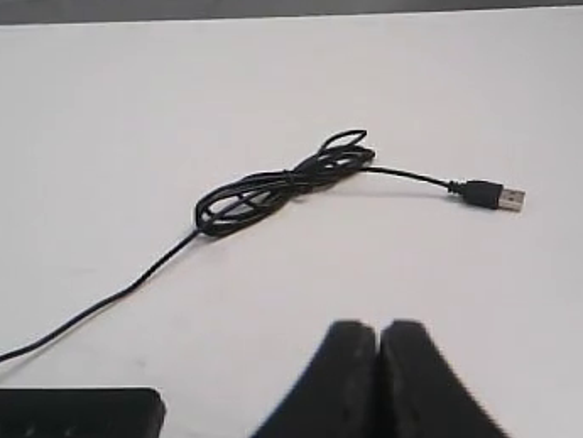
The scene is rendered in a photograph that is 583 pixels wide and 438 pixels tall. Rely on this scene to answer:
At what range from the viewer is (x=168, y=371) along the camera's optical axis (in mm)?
348

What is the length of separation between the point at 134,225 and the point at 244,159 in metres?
0.07

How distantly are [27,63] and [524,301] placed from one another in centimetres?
40.7

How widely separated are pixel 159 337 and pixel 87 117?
0.21m

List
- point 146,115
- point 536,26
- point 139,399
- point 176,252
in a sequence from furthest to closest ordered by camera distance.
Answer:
point 536,26
point 146,115
point 176,252
point 139,399

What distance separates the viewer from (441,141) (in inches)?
18.38

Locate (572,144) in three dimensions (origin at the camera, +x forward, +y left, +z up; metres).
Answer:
(0.449, -0.155, 0.041)

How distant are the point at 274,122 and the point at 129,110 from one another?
0.10m

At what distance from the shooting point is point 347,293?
0.37m

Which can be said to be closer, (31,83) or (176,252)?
(176,252)

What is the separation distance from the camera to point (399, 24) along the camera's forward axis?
60.1 centimetres

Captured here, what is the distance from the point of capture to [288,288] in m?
0.38

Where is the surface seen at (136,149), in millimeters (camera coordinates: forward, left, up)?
(495, 90, 41)

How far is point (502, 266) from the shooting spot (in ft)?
1.23

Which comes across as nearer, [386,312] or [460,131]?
[386,312]

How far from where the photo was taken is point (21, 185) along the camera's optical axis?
475mm

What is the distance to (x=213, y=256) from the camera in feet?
1.33

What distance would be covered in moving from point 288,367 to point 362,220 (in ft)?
0.33

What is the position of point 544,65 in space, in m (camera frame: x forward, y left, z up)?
(0.528, -0.165, 0.100)

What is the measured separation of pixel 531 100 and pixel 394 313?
20.1 centimetres

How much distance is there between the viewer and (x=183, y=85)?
55.5 centimetres

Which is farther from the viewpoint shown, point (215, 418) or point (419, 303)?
point (419, 303)

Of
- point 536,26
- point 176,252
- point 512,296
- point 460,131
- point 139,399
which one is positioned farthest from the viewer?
point 536,26
